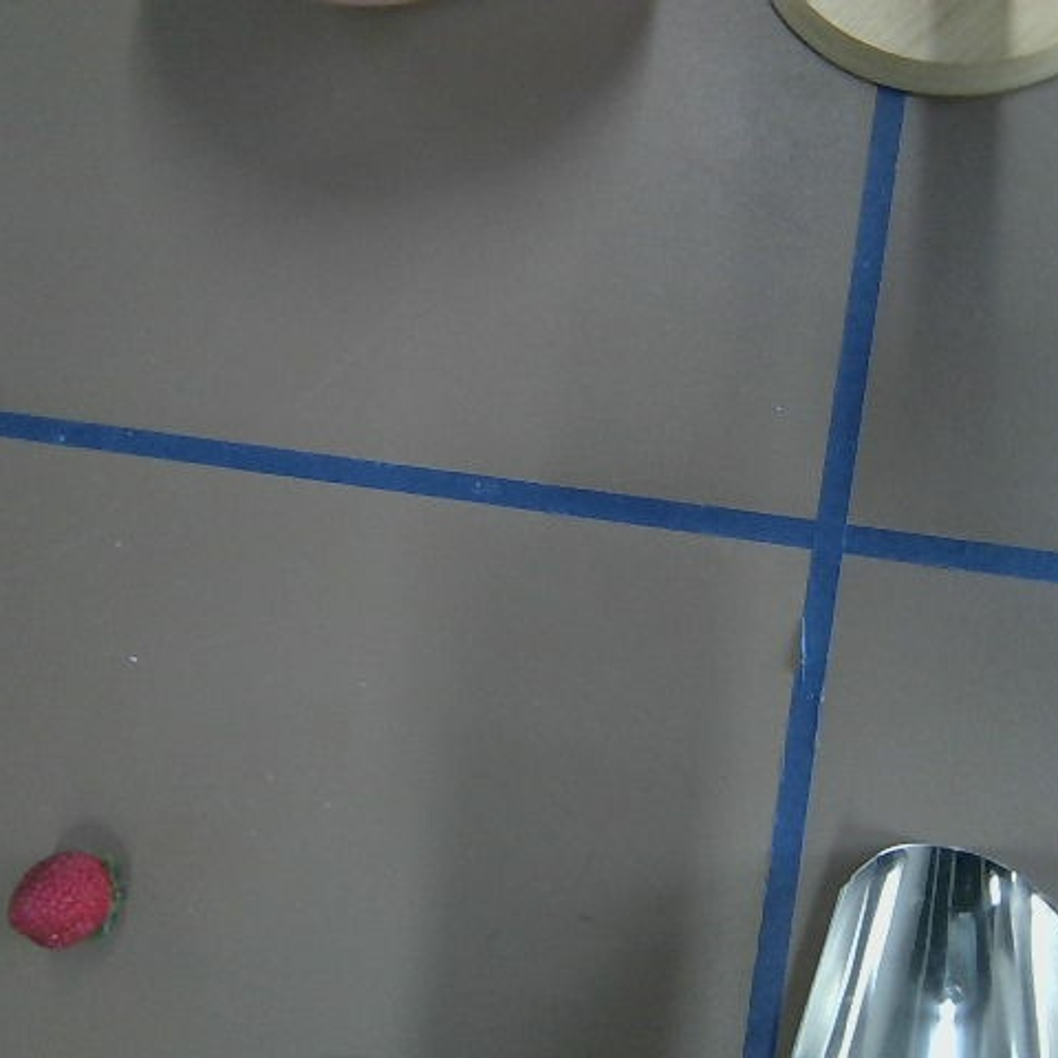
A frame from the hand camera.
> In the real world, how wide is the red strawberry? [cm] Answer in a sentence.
The red strawberry is roughly 3.2 centimetres across.
